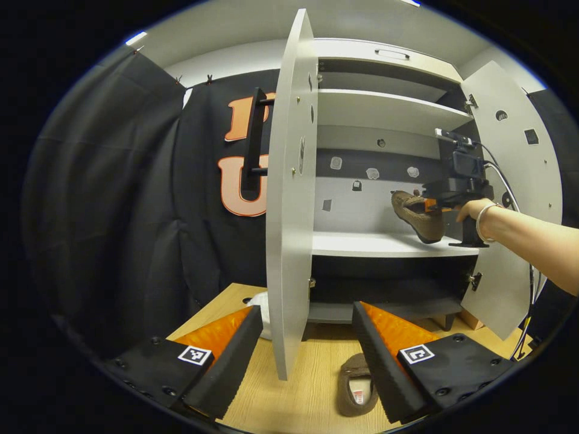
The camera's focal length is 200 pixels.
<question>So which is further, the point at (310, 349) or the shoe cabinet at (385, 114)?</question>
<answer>The shoe cabinet at (385, 114).</answer>
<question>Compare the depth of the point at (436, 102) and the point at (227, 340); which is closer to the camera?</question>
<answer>The point at (227, 340).</answer>
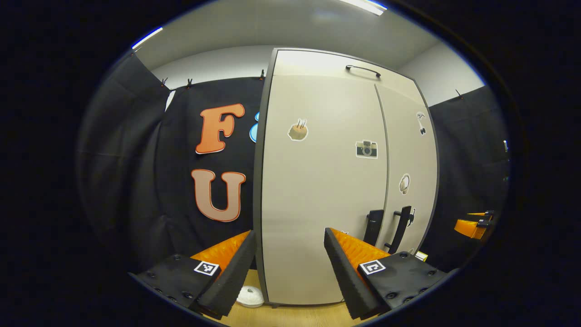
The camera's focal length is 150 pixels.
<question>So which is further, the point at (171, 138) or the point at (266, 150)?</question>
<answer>The point at (171, 138).</answer>
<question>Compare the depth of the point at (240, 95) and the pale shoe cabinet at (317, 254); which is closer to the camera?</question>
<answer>The pale shoe cabinet at (317, 254).</answer>
